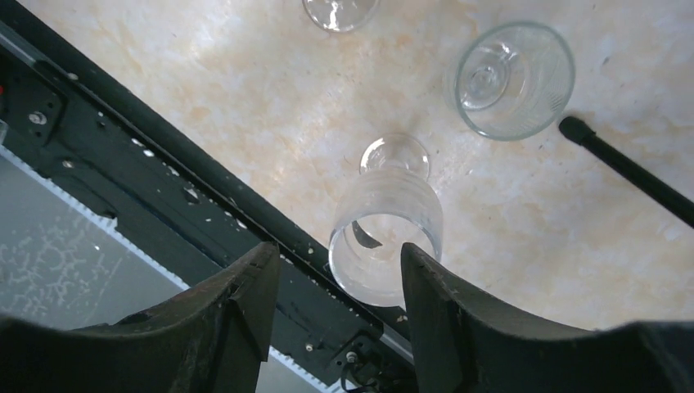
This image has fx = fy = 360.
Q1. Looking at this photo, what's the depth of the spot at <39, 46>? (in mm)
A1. approximately 367 mm

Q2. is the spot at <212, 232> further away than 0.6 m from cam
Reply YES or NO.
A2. NO

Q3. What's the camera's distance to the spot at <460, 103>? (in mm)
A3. approximately 319 mm

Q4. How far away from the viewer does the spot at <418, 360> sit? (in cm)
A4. approximately 11.3 cm

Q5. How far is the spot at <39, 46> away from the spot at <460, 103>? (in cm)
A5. approximately 43.3 cm

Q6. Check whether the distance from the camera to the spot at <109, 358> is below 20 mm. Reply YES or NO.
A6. NO

